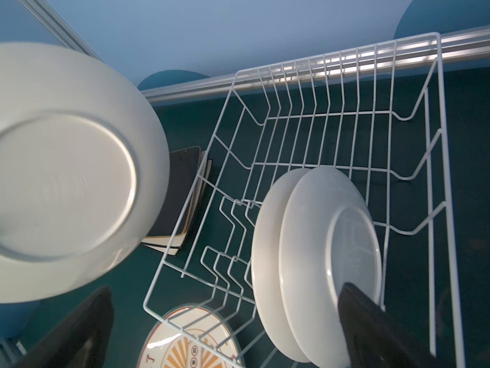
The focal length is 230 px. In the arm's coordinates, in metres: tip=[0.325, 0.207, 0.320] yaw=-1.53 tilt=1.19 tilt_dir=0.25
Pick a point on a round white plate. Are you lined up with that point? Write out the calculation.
Round white plate: at (28, 173)
Where the gripper would land if it went straight down: (302, 329)
Gap right in the image: about -0.145 m
Gap up in the image: about 0.086 m
Image right, in the arm's axes = (cos(yaw), sin(yaw)) = (cos(-1.53), sin(-1.53)) = (0.041, -0.999)
Image up, in the arm's axes = (-sin(yaw), cos(yaw)) = (0.999, 0.041)
Move = gap right * image right + gap up * image up = -0.145 * (0.041, -0.999) + 0.086 * (0.999, 0.041) = (0.080, 0.148) m
Target = tip + move = (0.325, 0.207) + (0.080, 0.148) = (0.405, 0.355) m
Length of the move = sqrt(0.080^2 + 0.148^2) = 0.168 m
Lined up (within 0.02 m)? 0.168 >= 0.02, so no
